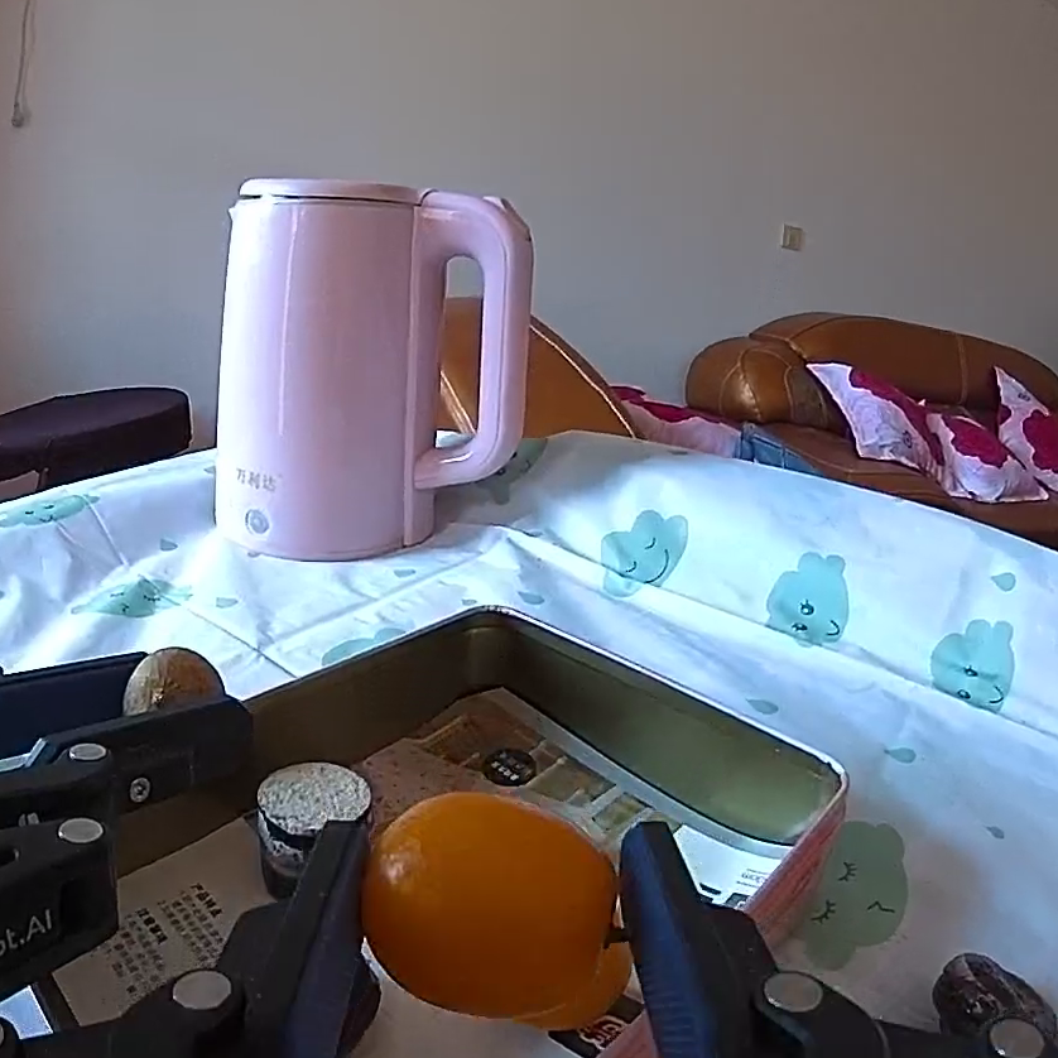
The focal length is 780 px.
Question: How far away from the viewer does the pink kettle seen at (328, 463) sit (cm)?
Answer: 41.6 cm

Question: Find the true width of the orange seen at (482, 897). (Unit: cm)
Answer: 3.6 cm

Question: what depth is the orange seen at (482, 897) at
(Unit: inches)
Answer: 4.1 in

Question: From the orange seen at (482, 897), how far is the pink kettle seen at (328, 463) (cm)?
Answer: 35.1 cm

